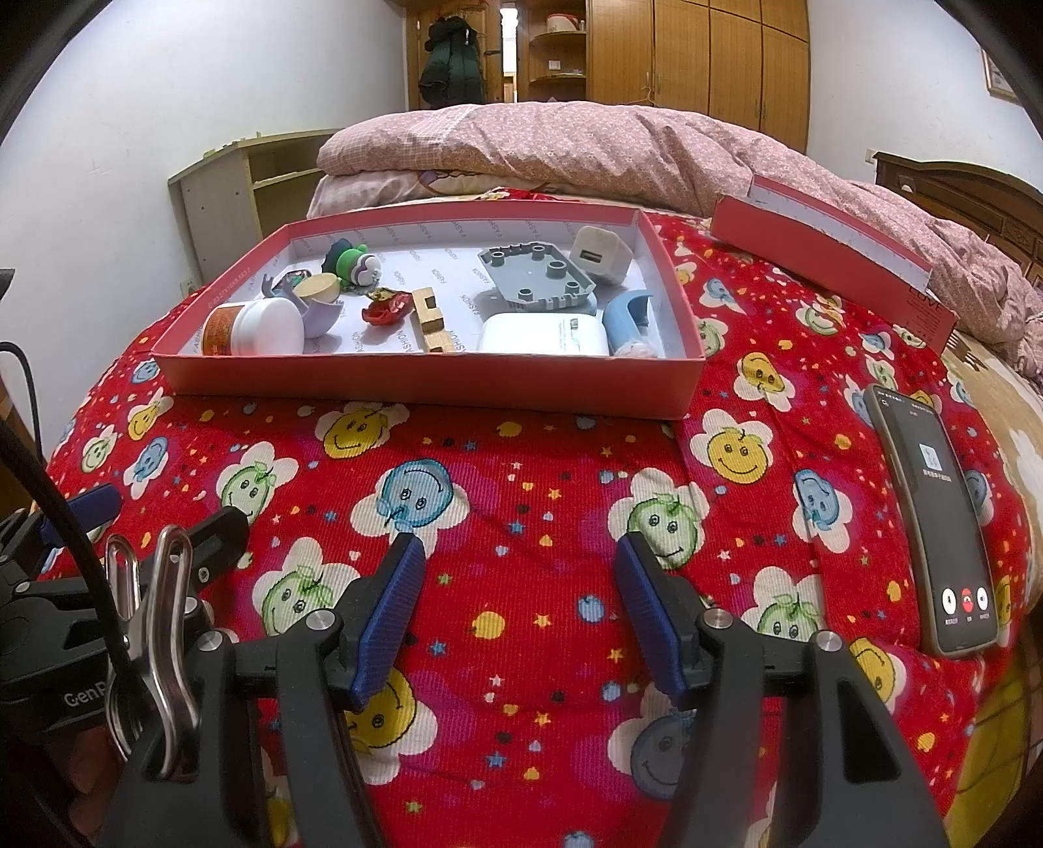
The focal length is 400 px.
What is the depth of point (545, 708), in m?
0.09
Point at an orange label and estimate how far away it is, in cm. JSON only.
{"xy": [221, 329], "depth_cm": 14.5}
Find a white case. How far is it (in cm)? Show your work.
Location: (542, 334)
Opposite edges: (481, 332), (606, 335)
Apparent span = √((606 - 481)² + (335 - 332)²) = 125 px
Actual span ≈ 5.1 cm
Depth = focal length × actual span / apparent span = 400 × 5.1 / 125 = 16.3 cm
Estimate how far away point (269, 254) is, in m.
0.24
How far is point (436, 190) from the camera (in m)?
0.64
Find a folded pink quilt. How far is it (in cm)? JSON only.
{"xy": [587, 144], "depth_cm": 57.1}
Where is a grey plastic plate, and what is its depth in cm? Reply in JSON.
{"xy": [538, 274], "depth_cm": 19.6}
